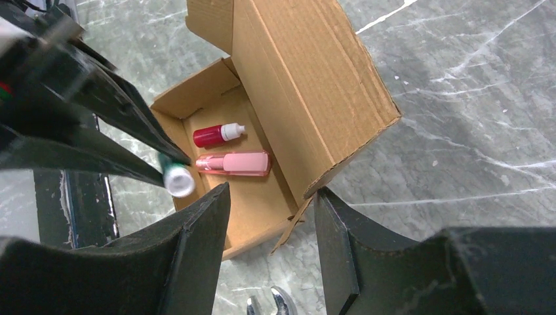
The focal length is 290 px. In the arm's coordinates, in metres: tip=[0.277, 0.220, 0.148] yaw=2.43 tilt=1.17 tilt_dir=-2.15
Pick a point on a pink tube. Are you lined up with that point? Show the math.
Pink tube: pixel (228, 163)
Going straight down, the gripper lands at: (319, 213)
Gap right in the image ≈ -0.093 m
Gap up in the image ≈ 0.052 m
Image right, in the arm's axes = (cos(yaw), sin(yaw)) = (cos(2.43), sin(2.43)) = (-0.757, 0.653)
Image up, in the arm's axes = (-sin(yaw), cos(yaw)) = (-0.653, -0.757)
Move = gap right × image right + gap up × image up = -0.093 × (-0.757, 0.653) + 0.052 × (-0.653, -0.757) = (0.036, -0.100) m
New position = tip + move = (0.277, 0.220) + (0.036, -0.100) = (0.313, 0.120) m
Length of the move = √(0.036² + (-0.100)²) = 0.106 m
Lined up (within 0.02 m)? 0.106 ≥ 0.02, so no
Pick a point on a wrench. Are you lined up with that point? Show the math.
Wrench: pixel (284, 303)
Going straight down, the gripper lands at: (319, 213)
Gap right in the image ≈ -0.035 m
Gap up in the image ≈ -0.082 m
Image right, in the arm's axes = (cos(yaw), sin(yaw)) = (cos(2.43), sin(2.43)) = (-0.757, 0.653)
Image up, in the arm's axes = (-sin(yaw), cos(yaw)) = (-0.653, -0.757)
Move = gap right × image right + gap up × image up = -0.035 × (-0.757, 0.653) + (-0.082) × (-0.653, -0.757) = (0.080, 0.039) m
New position = tip + move = (0.277, 0.220) + (0.080, 0.039) = (0.357, 0.259) m
Length of the move = √(0.080² + 0.039²) = 0.089 m
Lined up (within 0.02 m)? 0.089 ≥ 0.02, so no
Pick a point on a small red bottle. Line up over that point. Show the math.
Small red bottle: pixel (211, 136)
Going straight down, the gripper lands at: (319, 213)
Gap right in the image ≈ -0.112 m
Gap up in the image ≈ 0.083 m
Image right, in the arm's axes = (cos(yaw), sin(yaw)) = (cos(2.43), sin(2.43)) = (-0.757, 0.653)
Image up, in the arm's axes = (-sin(yaw), cos(yaw)) = (-0.653, -0.757)
Move = gap right × image right + gap up × image up = -0.112 × (-0.757, 0.653) + 0.083 × (-0.653, -0.757) = (0.031, -0.136) m
New position = tip + move = (0.277, 0.220) + (0.031, -0.136) = (0.308, 0.084) m
Length of the move = √(0.031² + (-0.136)²) = 0.139 m
Already lined up (within 0.02 m)? 0.139 ≥ 0.02, so no
